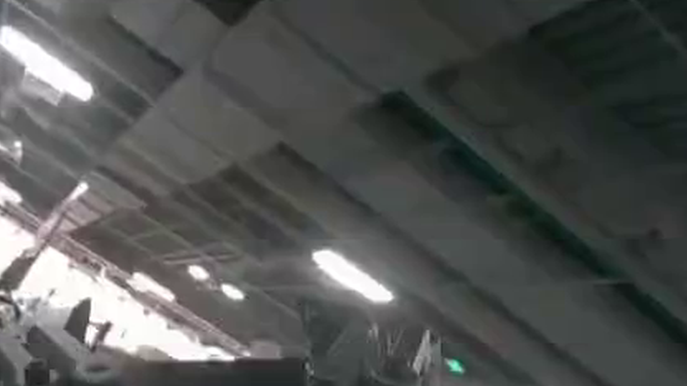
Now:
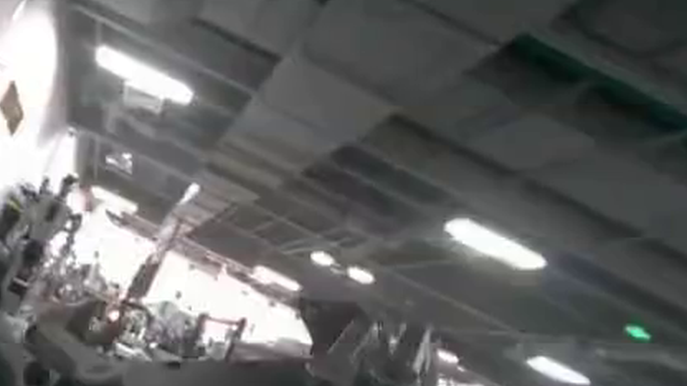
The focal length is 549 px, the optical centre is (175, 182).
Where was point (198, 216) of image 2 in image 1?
[84, 216]
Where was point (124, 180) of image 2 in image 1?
[12, 169]
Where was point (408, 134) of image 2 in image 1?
[291, 164]
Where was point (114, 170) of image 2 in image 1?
[3, 157]
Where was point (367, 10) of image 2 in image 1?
[268, 40]
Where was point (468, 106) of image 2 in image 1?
[345, 146]
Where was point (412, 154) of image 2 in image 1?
[291, 183]
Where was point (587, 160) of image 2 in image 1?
[436, 211]
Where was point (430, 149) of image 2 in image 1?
[308, 181]
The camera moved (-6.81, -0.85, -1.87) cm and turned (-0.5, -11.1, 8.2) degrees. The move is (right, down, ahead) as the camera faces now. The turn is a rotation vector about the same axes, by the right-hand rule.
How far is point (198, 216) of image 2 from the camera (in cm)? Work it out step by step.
Match in image 1: (84, 216)
Lens distortion: small
Without the rotation = (84, 216) rotated by (0.5, 11.1, -8.2) degrees = (196, 216)
Shift in x = 196 − 198 = -2 px, too small to triangulate
Estimated depth ≈ 1053.6 cm
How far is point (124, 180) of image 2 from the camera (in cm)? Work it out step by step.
Match in image 1: (12, 169)
Lens distortion: small
Without the rotation = (12, 169) rotated by (0.5, 11.1, -8.2) degrees = (122, 180)
Shift in x = 122 − 124 = -2 px, too small to triangulate
Estimated depth ≈ 1060.2 cm
